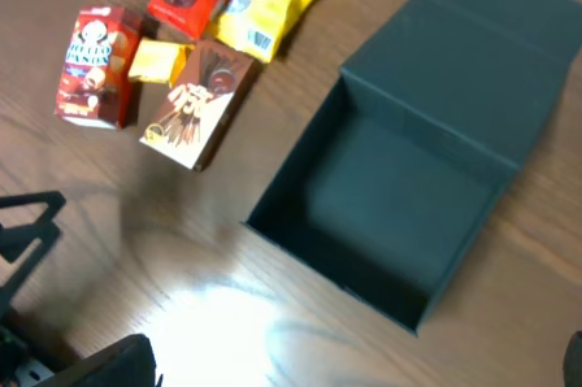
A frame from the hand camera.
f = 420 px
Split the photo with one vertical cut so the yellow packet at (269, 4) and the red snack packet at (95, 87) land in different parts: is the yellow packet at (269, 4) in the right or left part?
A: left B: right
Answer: B
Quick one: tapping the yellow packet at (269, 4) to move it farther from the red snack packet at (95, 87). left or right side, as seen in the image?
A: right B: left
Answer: B
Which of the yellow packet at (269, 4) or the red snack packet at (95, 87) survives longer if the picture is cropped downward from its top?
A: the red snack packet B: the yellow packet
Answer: A
